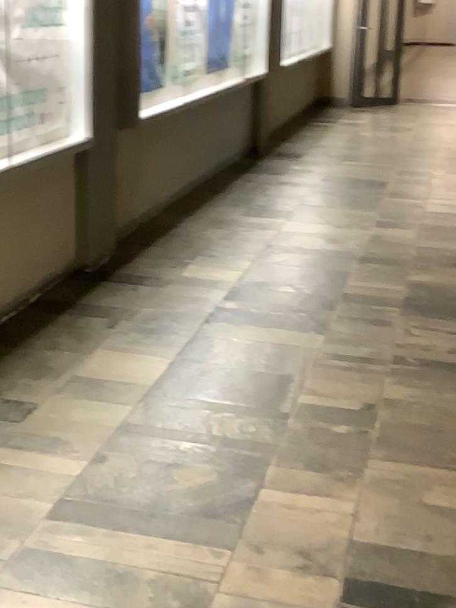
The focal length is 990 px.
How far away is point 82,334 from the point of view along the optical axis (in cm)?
454

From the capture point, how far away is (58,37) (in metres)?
4.73

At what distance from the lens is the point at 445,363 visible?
435 centimetres

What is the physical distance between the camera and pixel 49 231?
16.1 feet

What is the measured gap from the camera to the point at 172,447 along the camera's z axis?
3.46 metres

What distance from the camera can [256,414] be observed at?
3745 mm

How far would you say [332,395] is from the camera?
394 centimetres

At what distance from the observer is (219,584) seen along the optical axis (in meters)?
2.71

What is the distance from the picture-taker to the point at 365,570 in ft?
9.24
